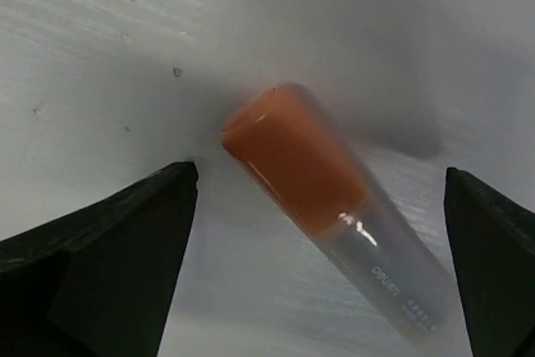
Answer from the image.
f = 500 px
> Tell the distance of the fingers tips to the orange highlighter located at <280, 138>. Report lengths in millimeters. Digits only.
21
